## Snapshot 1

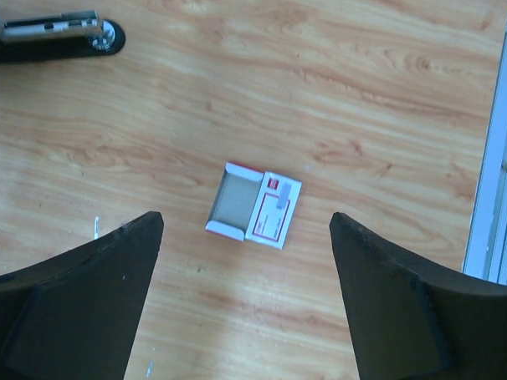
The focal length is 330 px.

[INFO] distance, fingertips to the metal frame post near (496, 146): 36.3 cm
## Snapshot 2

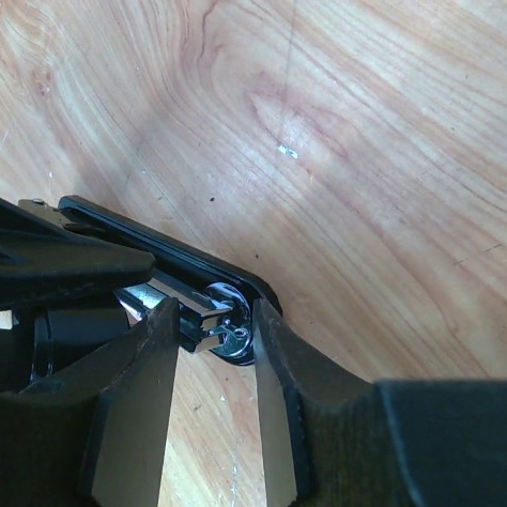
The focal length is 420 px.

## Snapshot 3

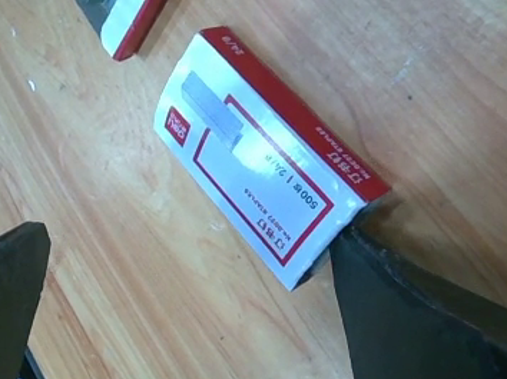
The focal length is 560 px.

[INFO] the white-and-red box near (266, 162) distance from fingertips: 2.9 cm
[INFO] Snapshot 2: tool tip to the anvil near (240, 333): 1.8 cm
